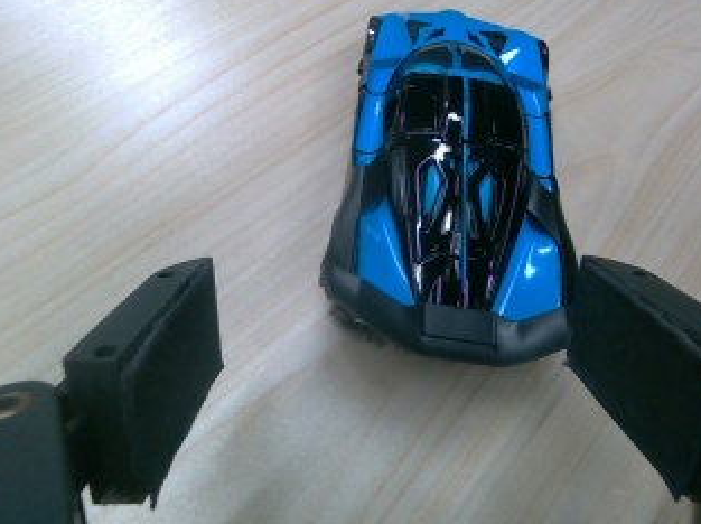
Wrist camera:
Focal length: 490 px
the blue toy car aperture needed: 0.060 m
